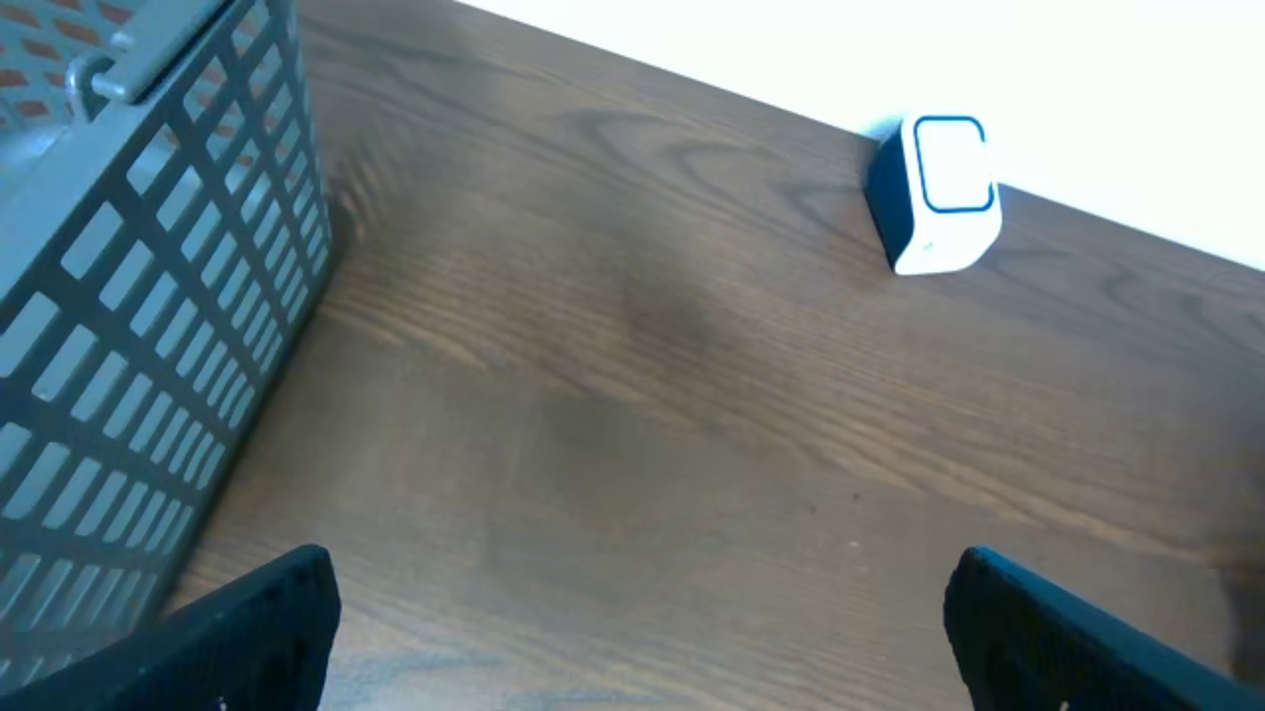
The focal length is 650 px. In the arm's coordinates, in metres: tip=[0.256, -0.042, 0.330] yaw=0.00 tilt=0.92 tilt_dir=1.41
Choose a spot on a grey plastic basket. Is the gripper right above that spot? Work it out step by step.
Grey plastic basket: pixel (165, 218)
Going straight down, the gripper lands at: (514, 640)
Offset right in the image ≈ -0.153 m
Offset up in the image ≈ 0.137 m
Image right, in the arm's axes = (cos(yaw), sin(yaw)) = (cos(0.00), sin(0.00)) = (1.000, 0.000)
Image up, in the arm's axes = (-sin(yaw), cos(yaw)) = (0.000, 1.000)
Move = offset right × image right + offset up × image up = -0.153 × (1.000, 0.000) + 0.137 × (0.000, 1.000) = (-0.153, 0.137) m
Goal = tip + move = (0.256, -0.042) + (-0.153, 0.137) = (0.103, 0.095) m
Distance to move = √((-0.153)² + 0.137²) = 0.205 m
Lined up (within 0.02 m)? 0.205 ≥ 0.02, so no
